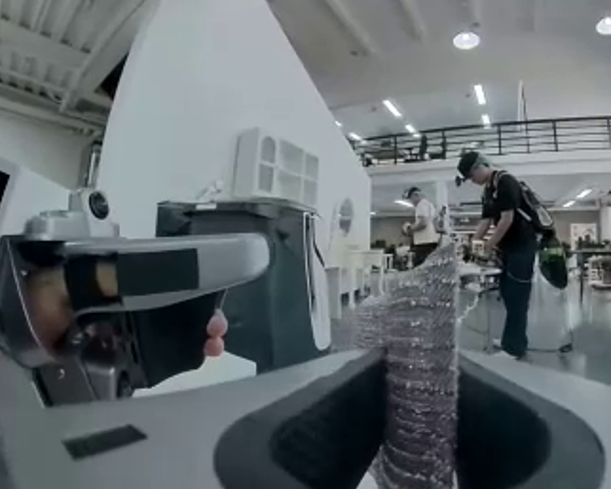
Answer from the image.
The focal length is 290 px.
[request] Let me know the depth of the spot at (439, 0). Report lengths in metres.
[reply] 4.03
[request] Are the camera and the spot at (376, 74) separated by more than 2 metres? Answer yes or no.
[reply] Yes.
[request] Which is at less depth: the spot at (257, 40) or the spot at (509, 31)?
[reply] spot at (257, 40)
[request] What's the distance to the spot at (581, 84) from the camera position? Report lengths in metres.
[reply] 3.43
